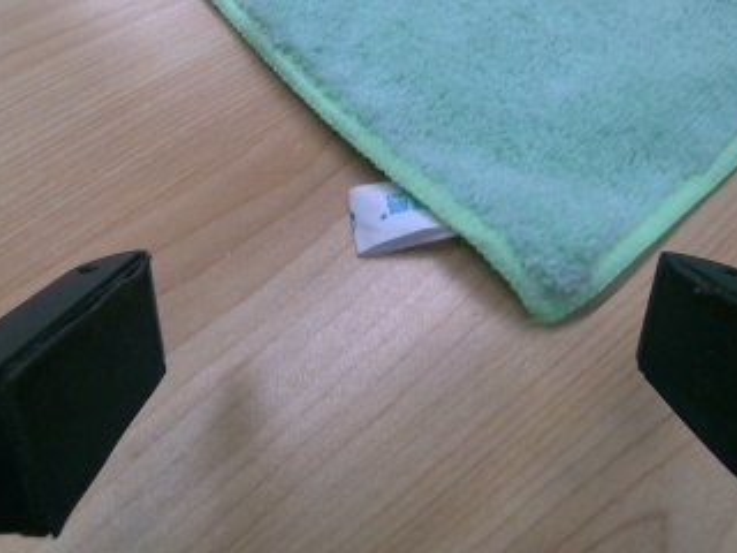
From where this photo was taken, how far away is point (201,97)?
Around 159 millimetres
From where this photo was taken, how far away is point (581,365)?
Around 121 millimetres
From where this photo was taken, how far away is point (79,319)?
Around 67 millimetres
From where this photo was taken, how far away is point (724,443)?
Around 73 millimetres
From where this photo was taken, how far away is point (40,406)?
Around 60 millimetres
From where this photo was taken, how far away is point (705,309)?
Around 74 millimetres
